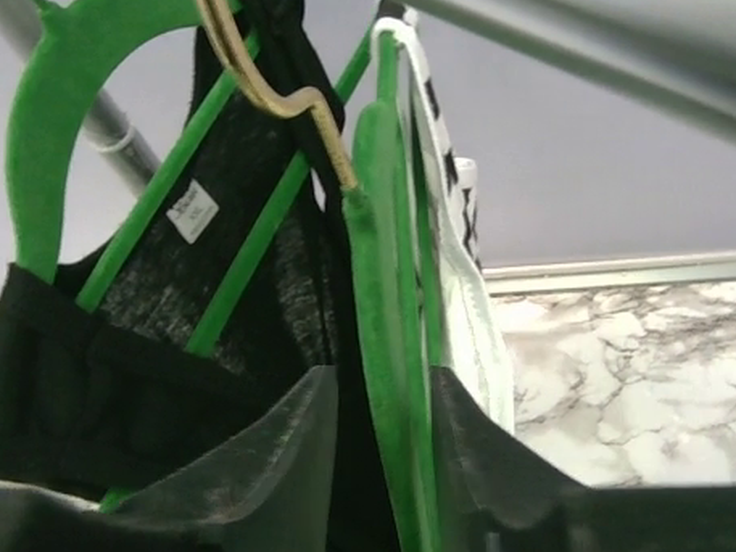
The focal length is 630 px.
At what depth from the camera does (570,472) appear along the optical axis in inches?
21.06

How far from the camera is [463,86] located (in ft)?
1.51

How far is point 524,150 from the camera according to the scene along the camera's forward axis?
517 mm

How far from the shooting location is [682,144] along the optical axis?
501mm

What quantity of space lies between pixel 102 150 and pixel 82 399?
12.4cm

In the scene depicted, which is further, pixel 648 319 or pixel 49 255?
pixel 648 319

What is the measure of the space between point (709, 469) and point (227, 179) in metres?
0.47

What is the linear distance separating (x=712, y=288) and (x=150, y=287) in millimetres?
536

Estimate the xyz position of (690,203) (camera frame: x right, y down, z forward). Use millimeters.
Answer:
(296, -67, 565)

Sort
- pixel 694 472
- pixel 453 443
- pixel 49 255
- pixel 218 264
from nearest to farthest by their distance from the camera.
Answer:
pixel 453 443 → pixel 49 255 → pixel 218 264 → pixel 694 472

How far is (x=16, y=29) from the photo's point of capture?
0.24 metres

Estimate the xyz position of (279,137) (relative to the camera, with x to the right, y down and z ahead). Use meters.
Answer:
(-0.039, -0.061, 0.285)

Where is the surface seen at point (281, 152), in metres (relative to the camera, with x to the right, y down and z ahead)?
(-0.039, -0.056, 0.289)

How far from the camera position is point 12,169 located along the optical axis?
7.45 inches

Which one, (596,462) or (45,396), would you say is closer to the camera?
(45,396)

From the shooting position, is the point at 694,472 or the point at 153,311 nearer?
the point at 153,311

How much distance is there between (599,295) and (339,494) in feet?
1.16

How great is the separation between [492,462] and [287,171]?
232mm

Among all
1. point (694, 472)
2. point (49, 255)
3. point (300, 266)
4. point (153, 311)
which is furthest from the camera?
point (694, 472)

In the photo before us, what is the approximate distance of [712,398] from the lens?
53.9cm

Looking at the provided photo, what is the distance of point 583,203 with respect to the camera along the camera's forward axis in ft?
1.88

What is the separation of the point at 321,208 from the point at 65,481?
0.17 meters

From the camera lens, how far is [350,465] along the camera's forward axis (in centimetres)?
38.9
